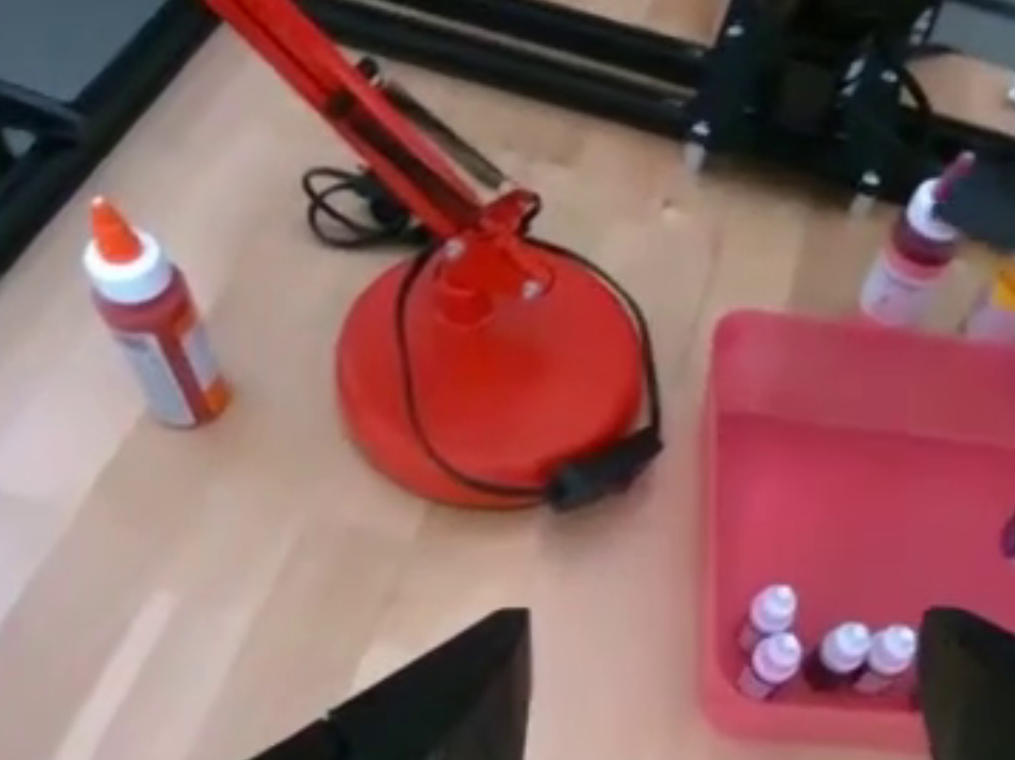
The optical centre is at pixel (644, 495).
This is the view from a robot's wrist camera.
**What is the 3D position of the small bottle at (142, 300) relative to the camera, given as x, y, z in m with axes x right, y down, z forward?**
(-0.195, -0.076, 0.354)

